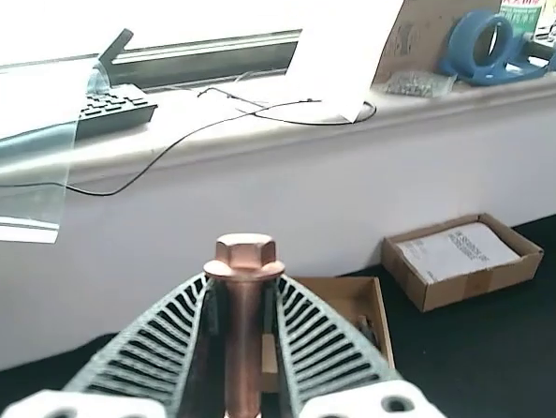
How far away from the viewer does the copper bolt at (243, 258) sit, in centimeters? 12.5
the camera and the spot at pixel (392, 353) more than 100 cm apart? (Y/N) N
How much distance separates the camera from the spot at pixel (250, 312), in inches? 4.9
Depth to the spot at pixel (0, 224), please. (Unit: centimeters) 41.0
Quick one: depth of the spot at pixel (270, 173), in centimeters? 50.2
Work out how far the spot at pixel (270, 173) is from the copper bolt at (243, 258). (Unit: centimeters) 38.1
